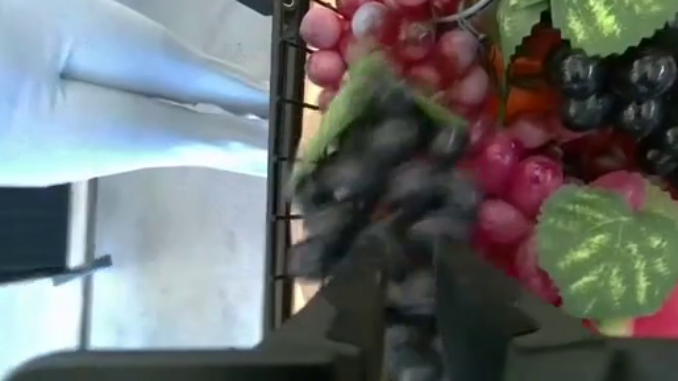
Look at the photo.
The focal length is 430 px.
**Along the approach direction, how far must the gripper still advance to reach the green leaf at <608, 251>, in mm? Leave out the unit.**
33

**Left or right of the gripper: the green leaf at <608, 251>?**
right

